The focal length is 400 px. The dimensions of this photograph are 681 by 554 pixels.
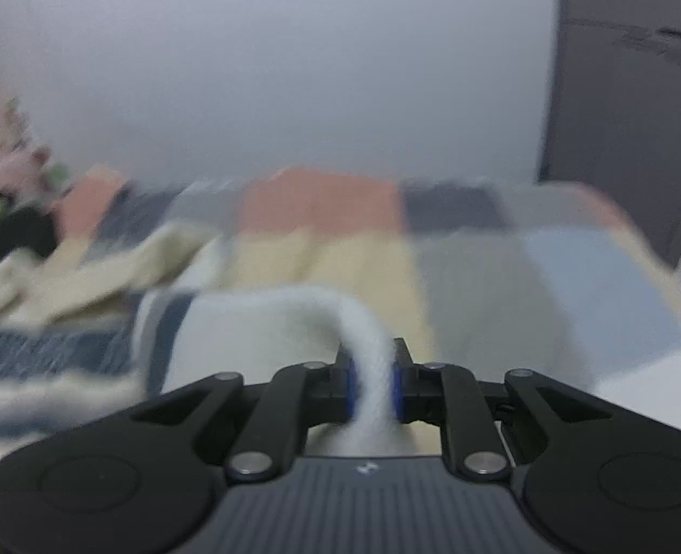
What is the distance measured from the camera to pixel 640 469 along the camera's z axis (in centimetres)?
4.6

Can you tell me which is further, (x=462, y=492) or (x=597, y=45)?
(x=597, y=45)

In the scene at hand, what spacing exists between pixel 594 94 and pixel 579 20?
1.008 feet

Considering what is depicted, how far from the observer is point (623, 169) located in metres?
0.994

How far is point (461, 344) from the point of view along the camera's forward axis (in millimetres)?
353

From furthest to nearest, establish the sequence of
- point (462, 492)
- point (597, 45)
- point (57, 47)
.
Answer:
point (57, 47) → point (597, 45) → point (462, 492)

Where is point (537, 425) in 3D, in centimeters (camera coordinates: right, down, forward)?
(3.6, 2.8, 6.5)

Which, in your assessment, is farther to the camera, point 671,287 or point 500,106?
point 500,106

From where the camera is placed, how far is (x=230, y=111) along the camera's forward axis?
55.60 inches

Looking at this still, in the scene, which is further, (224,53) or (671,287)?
(224,53)

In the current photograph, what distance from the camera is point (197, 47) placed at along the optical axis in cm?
125.1

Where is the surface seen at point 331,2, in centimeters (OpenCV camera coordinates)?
(-5.1, -96.4, 117.7)

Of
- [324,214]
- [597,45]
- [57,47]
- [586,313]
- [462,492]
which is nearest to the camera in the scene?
[462,492]

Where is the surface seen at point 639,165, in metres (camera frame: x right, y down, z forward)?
(0.884, -0.322, 0.911)

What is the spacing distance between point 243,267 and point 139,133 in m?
1.344

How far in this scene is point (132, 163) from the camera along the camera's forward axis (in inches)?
59.42

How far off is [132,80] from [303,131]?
0.745 metres

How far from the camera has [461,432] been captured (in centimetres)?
6.6

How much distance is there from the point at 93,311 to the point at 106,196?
30.8cm

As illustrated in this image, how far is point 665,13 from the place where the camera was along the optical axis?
0.629 meters

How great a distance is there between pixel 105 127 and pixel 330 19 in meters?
1.023

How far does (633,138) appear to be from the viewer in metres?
0.919

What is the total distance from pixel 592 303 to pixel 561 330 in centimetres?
6.4
